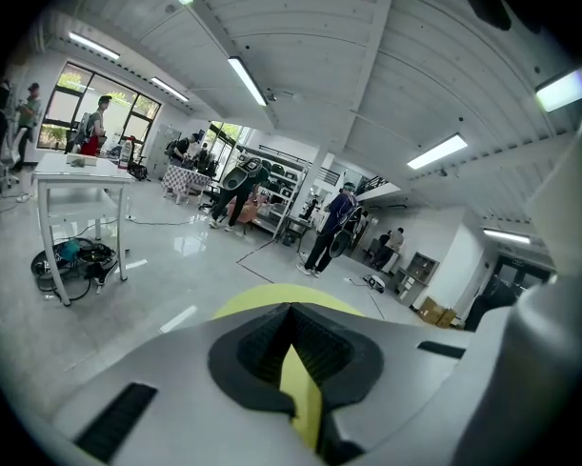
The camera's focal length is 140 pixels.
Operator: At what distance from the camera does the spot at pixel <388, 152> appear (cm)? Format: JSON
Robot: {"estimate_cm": 243}
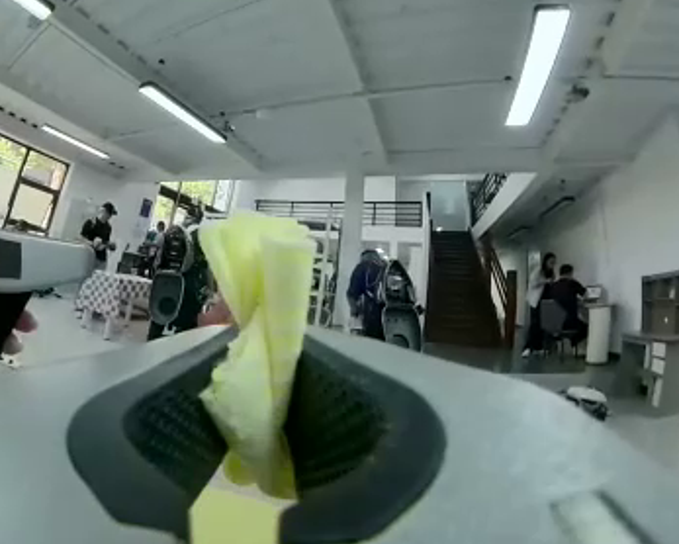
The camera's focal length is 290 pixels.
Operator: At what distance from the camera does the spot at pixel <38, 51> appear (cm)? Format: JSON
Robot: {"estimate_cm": 132}
